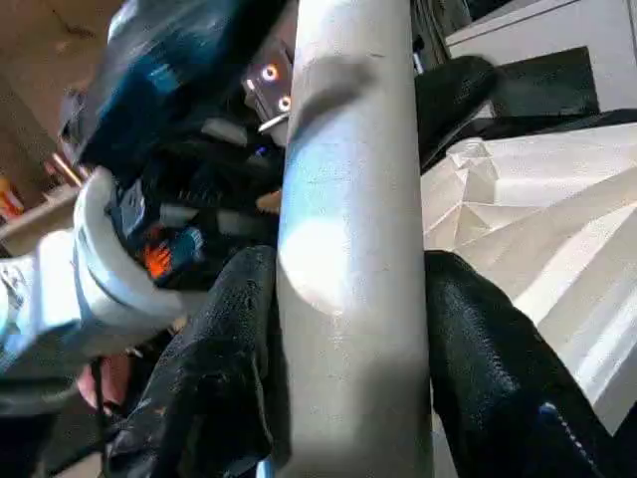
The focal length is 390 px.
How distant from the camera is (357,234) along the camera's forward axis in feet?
0.300

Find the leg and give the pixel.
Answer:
[348, 249]
